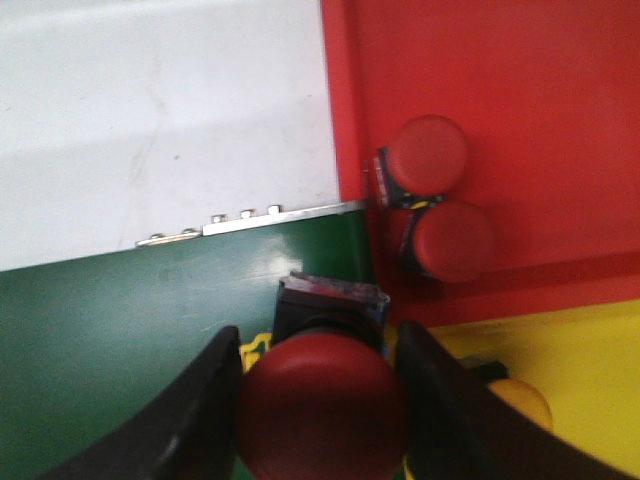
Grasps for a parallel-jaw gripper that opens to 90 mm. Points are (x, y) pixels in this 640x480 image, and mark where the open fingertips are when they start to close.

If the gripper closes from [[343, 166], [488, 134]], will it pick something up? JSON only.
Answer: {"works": true}

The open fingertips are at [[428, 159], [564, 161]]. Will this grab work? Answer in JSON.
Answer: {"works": false, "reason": "finger_hits_object"}

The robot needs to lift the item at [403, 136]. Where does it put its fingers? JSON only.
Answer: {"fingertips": [[367, 168], [471, 163]]}

